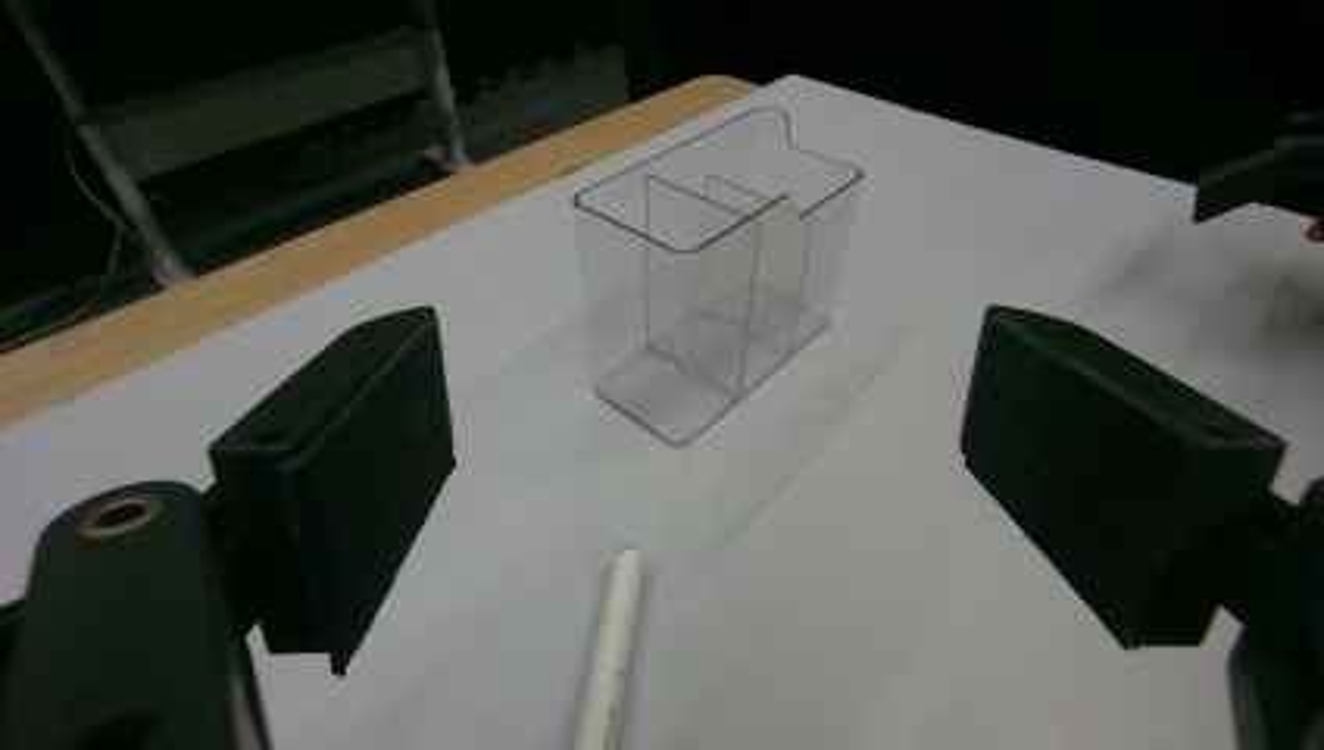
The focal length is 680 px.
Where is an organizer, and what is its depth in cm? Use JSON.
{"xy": [710, 282], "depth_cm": 25.2}
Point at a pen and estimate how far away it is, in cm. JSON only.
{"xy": [610, 657], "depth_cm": 22.6}
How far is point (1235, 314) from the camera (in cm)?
37.1
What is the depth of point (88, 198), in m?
1.461
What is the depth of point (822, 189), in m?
0.324
